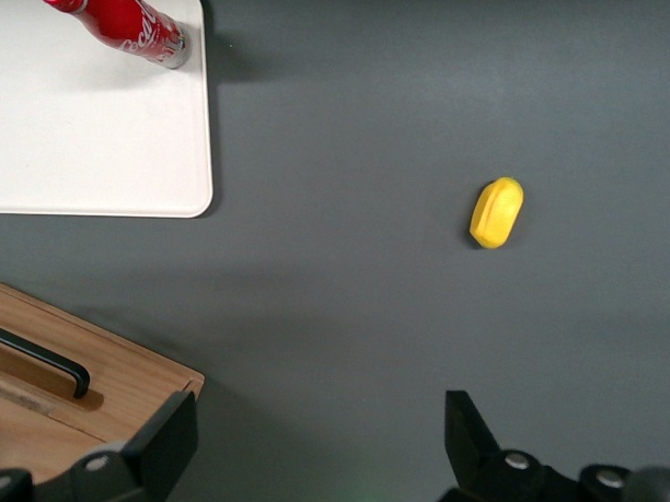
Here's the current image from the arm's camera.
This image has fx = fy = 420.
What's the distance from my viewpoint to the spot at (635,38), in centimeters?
45.5 centimeters.
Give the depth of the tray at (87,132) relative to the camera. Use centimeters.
51.9 centimeters.
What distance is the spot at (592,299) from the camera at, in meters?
0.525 meters.
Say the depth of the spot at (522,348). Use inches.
21.5 inches.
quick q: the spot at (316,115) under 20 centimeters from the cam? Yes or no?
No.
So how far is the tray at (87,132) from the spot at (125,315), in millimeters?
240 millimeters.
